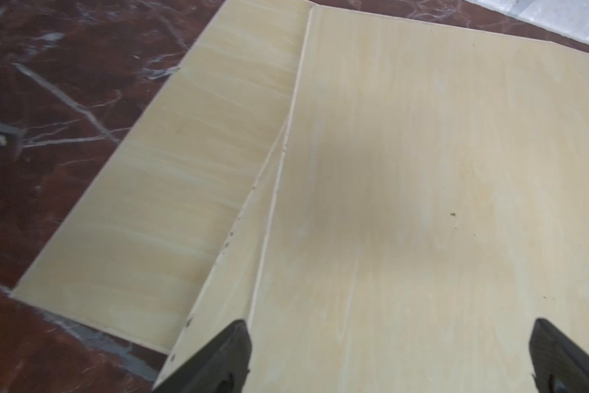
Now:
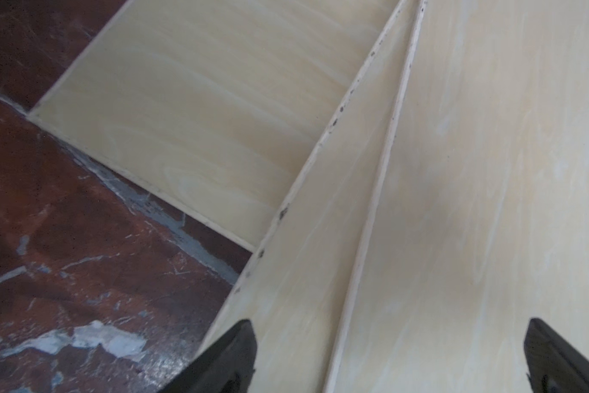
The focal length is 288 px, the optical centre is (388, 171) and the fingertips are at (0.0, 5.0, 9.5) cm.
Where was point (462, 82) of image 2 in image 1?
[317, 193]
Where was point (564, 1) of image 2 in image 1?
[392, 113]
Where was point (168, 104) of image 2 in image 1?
[113, 260]
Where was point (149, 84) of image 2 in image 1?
[99, 248]
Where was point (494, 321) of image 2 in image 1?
[357, 370]
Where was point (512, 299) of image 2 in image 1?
[370, 348]
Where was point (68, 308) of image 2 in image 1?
out of view
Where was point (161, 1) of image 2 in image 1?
[108, 187]
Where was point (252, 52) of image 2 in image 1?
[173, 206]
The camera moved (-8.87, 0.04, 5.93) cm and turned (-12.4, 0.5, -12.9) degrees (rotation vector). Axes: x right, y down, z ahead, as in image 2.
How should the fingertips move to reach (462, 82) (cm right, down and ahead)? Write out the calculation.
Match in image 1: (317, 193)
Lens distortion: small
Without the rotation = (317, 193) rotated by (12.4, -0.5, 12.9) degrees = (317, 114)
Disparity in x = 317 - 462 = -145 px
Pixels from centre = 317 - 388 = -71 px
Depth = (focal length * move right - pixels from centre * move ahead) / disparity = (288 * (-8.87) - (-71) * 5.93) / (-145) = (-2554.56 - (-421.03)) / (-145) = -2133.53 / (-145) = 14.7 cm
Right of the camera ≈ 3.8 cm
Down from the camera ≈ -4.2 cm
Offset = (right, down, depth) - fingertips = (3.8, -4.2, 14.7) - (0.0, 5.0, 9.5) = (3.8, -9.2, 5.2) cm
Is that point where the fingertips would close? no
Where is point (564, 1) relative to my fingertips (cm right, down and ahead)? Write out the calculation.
Match in image 1: (392, 113)
Lens distortion: small
Without the rotation = (392, 113) rotated by (12.4, -0.5, 12.9) degrees = (411, 47)
Disparity in x = 411 - 564 = -153 px
Pixels from centre = 411 - 388 = 23 px
Depth = (focal length * move right - pixels from centre * move ahead) / disparity = (288 * (-8.87) - 23 * 5.93) / (-153) = (-2554.56 - 136.39) / (-153) = -2690.95 / (-153) = 17.6 cm
Right of the camera ≈ 10.7 cm
Down from the camera ≈ -9.8 cm
Offset = (right, down, depth) - fingertips = (10.7, -9.8, 17.6) - (0.0, 5.0, 9.5) = (10.7, -14.8, 8.1) cm
Is that point where the fingertips would close? no
